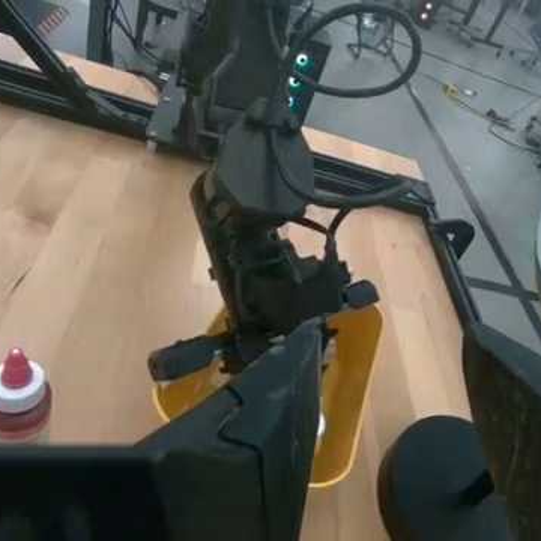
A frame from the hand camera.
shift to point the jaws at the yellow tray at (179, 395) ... Left: 131 mm, down: 166 mm
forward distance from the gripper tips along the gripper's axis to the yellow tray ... 218 mm
